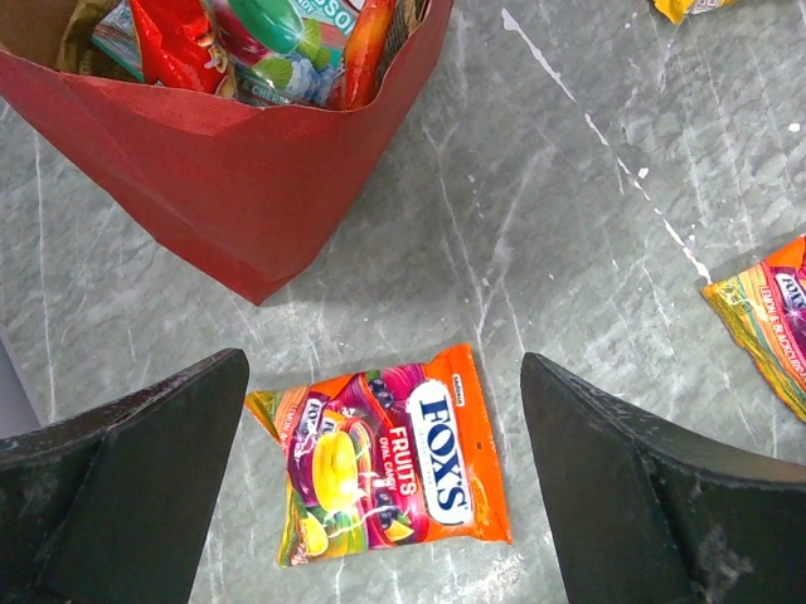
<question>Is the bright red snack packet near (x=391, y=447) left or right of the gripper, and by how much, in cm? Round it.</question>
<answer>1 cm to the left</answer>
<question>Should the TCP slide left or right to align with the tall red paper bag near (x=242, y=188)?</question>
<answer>left</answer>
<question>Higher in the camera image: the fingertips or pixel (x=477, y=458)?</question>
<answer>the fingertips</answer>
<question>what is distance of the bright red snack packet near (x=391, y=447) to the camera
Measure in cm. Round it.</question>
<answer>approx. 33 cm</answer>
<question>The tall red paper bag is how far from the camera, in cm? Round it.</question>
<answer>approx. 19 cm</answer>
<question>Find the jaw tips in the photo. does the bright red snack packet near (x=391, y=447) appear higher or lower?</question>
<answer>lower</answer>
